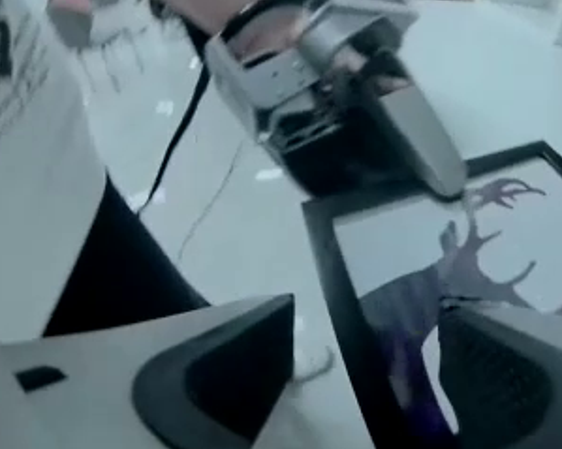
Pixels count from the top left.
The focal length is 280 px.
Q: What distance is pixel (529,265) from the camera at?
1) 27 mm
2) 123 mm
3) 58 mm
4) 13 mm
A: 2
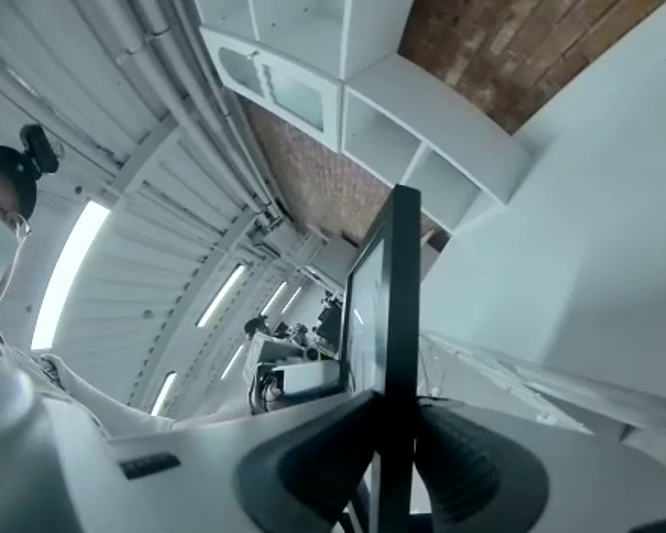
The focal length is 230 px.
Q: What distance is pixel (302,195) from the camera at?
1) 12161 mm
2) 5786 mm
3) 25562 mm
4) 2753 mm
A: 4
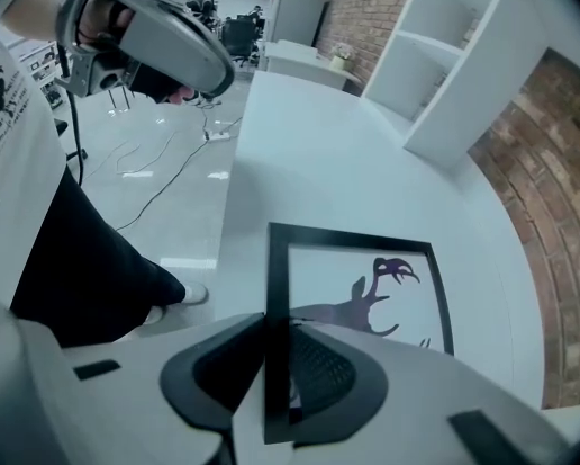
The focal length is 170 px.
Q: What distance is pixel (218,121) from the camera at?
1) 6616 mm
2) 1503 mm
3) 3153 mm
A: 2
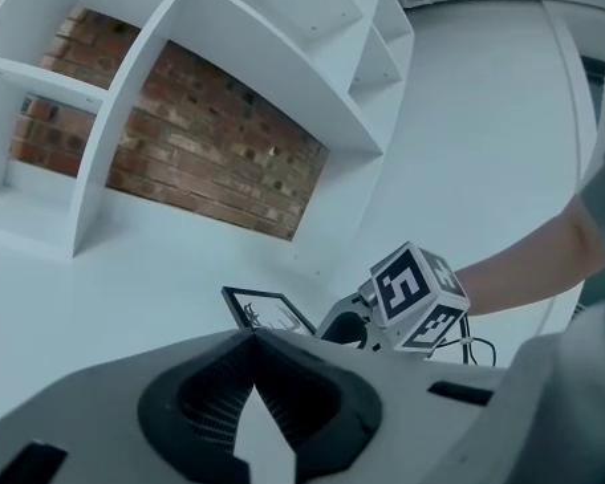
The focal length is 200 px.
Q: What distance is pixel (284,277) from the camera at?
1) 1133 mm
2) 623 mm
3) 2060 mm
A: 2
